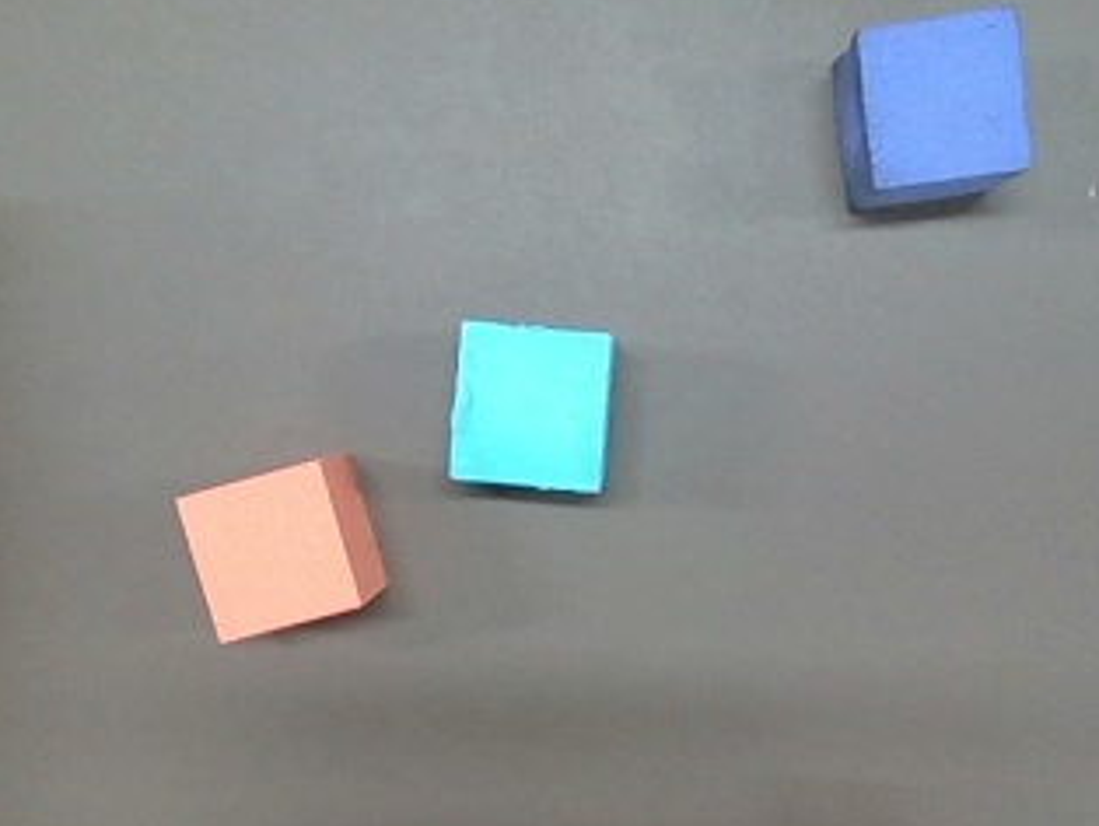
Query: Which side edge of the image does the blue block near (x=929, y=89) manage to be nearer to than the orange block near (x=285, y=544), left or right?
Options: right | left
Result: right
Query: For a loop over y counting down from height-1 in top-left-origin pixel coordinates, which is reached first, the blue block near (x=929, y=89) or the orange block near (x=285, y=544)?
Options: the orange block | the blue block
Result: the orange block
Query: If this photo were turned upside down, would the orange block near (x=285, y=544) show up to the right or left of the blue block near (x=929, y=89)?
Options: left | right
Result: right
